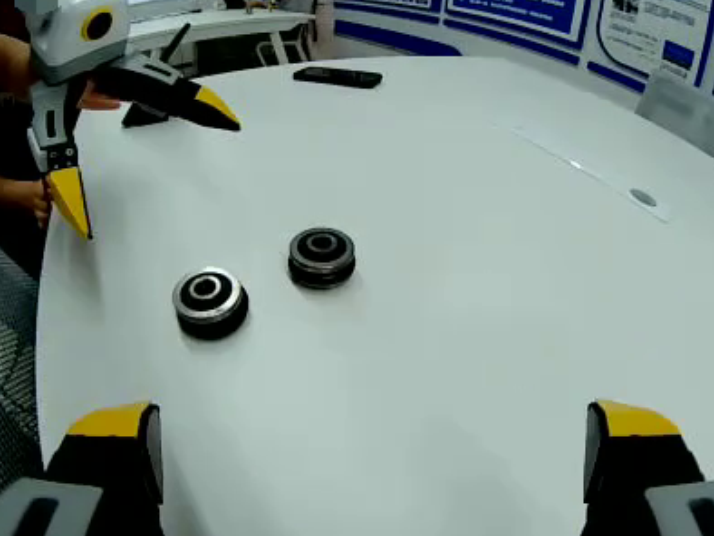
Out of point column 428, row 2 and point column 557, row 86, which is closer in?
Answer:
Point column 557, row 86
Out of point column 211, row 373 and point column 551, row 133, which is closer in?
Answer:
Point column 211, row 373
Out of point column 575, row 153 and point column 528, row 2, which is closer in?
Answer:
Point column 575, row 153
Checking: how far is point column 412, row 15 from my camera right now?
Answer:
2484 mm
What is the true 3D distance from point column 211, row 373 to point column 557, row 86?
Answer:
1022 mm
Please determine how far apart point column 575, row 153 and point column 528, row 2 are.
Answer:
2035 mm
